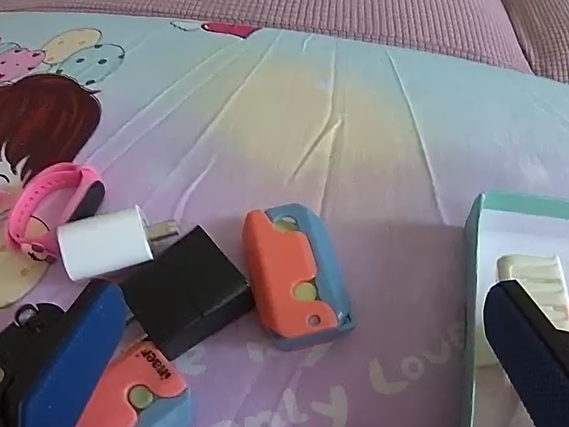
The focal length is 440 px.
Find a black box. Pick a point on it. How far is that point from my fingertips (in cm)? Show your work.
Where the fingertips would meet: pixel (300, 275), depth ≈ 13.1 cm
Black box: pixel (189, 291), depth ≈ 18.2 cm
Forward = object depth − fingertip depth = 18.2 − 13.1 = 5.1 cm
Right of the fingertips ≈ -4.9 cm
Down from the fingertips ≈ 2.2 cm
Straight-line distance = √(forward² + right² + down²) = √(5.1² + (-4.9)² + 2.2²) = 7.4 cm
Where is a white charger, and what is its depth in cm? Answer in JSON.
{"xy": [107, 240], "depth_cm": 18.3}
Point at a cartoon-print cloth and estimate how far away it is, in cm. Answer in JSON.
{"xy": [340, 133], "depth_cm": 27.9}
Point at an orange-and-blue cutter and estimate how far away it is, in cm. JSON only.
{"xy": [128, 413], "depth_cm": 14.7}
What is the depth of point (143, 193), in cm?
24.2
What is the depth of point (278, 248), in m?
0.20
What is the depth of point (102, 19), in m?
0.39
